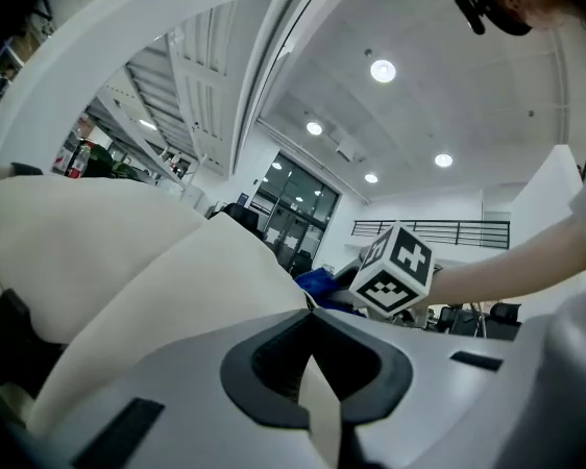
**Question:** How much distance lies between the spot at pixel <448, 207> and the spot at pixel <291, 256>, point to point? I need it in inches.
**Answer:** 241.7 inches or so.

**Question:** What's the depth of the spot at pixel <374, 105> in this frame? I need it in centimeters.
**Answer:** 357.3 centimeters from the camera.

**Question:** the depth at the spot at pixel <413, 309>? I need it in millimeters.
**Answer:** About 183 millimeters from the camera.

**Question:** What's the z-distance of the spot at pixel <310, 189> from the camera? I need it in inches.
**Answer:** I'd estimate 259.8 inches.

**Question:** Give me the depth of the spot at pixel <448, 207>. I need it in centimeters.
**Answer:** 374.8 centimeters.

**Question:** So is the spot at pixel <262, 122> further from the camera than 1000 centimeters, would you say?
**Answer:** No

